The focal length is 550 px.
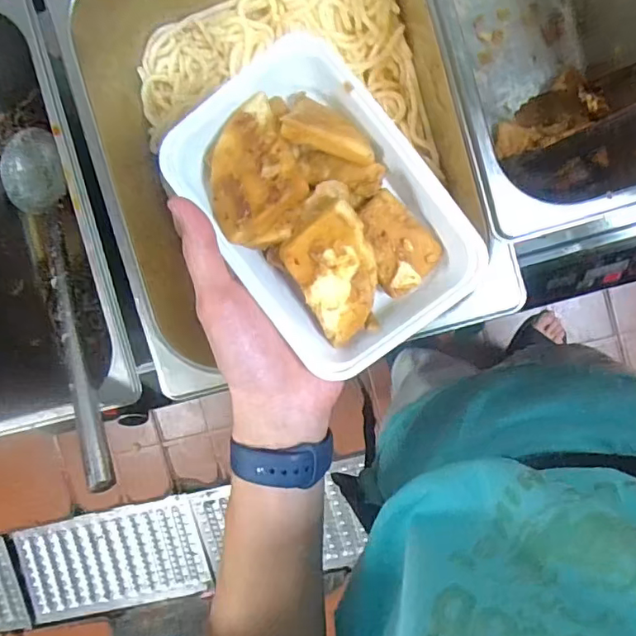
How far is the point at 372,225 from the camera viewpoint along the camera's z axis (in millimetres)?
293

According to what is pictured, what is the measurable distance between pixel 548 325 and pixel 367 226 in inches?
44.29

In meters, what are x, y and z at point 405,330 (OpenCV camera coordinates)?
(0.047, 0.007, 0.293)

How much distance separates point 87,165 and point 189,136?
136 mm

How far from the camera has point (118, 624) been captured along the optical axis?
1641 mm

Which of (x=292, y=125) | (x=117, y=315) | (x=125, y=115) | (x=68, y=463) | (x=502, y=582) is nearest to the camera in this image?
(x=502, y=582)

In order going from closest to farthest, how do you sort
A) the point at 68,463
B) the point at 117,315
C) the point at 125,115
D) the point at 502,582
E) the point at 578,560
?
the point at 578,560 → the point at 502,582 → the point at 117,315 → the point at 125,115 → the point at 68,463

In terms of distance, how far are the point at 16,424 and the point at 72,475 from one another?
51.77 inches

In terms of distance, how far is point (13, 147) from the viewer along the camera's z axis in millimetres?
534

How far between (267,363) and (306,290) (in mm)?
45

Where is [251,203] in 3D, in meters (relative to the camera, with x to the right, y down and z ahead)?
(-0.036, -0.061, 0.292)

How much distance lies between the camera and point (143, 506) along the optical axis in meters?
1.635

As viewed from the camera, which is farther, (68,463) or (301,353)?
(68,463)

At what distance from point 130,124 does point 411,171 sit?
270 mm

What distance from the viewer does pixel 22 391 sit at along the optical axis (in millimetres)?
508

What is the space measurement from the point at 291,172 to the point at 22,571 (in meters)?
1.872

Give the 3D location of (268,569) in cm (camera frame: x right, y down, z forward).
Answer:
(-2.8, 14.5, 31.6)

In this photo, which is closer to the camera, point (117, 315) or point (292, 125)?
point (292, 125)

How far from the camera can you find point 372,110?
11.20 inches

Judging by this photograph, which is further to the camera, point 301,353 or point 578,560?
point 301,353

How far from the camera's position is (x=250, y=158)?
0.969ft

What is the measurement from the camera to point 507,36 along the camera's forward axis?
0.481 metres

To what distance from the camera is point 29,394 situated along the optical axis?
0.514 m
